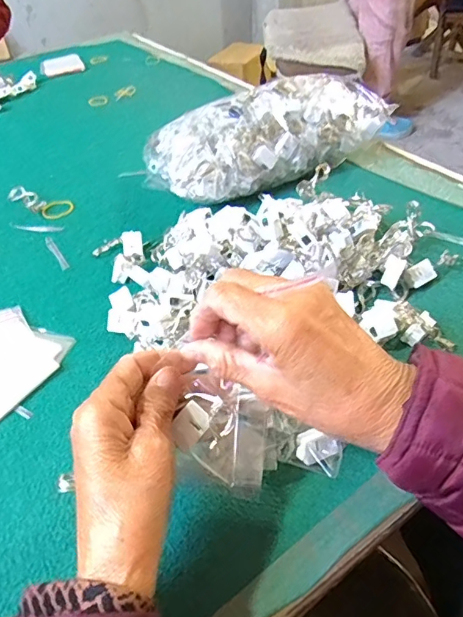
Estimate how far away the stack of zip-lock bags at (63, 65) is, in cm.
99.2
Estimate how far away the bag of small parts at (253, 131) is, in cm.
59.5
